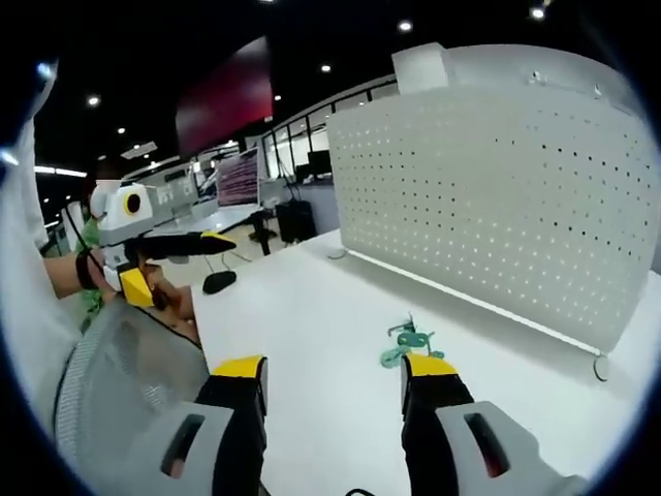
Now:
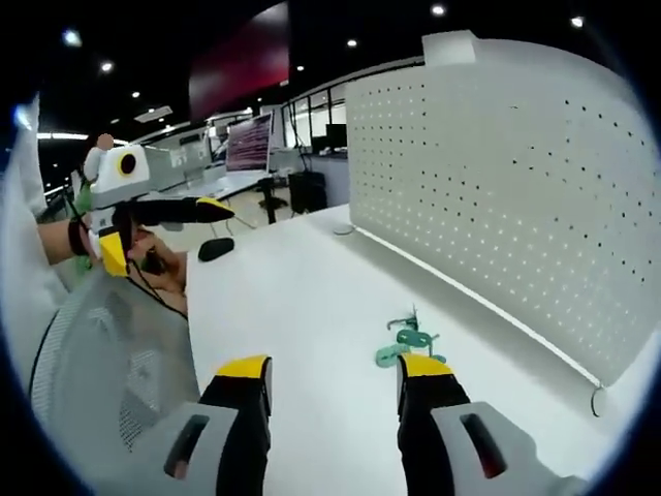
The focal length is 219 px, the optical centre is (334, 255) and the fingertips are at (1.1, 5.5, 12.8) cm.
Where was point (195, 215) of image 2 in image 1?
[200, 248]
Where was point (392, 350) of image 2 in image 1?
[395, 352]
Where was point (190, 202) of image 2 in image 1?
[194, 236]
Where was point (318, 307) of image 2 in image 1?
[322, 324]
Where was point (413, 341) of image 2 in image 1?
[413, 342]
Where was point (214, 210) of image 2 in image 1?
[217, 243]
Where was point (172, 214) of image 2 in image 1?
[177, 248]
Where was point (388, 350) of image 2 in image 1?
[391, 353]
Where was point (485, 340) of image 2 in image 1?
[478, 332]
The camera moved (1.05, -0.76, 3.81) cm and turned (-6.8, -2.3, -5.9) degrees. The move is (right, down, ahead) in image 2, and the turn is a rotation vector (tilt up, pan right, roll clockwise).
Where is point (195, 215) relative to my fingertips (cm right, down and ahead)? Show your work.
In image 1: (200, 248)
Lens distortion: too large to triangulate
Depth by eye ≈ 20.3 cm
Right of the camera ≈ -15.3 cm
Down from the camera ≈ -4.4 cm
Offset = (right, down, depth) - fingertips = (-15.3, -4.4, 20.3) - (1.1, 5.5, 12.8) = (-16.4, -9.9, 7.5) cm
If I closed now, would that point be between the fingertips? no
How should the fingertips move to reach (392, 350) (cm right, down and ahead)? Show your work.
In image 1: (395, 352)
Lens distortion: too large to triangulate
Depth by eye ≈ 24.6 cm
Right of the camera ≈ 7.2 cm
Down from the camera ≈ 11.8 cm
Offset = (right, down, depth) - fingertips = (7.2, 11.8, 24.6) - (1.1, 5.5, 12.8) = (6.1, 6.3, 11.8) cm
If I closed now, would that point be between the fingertips? no
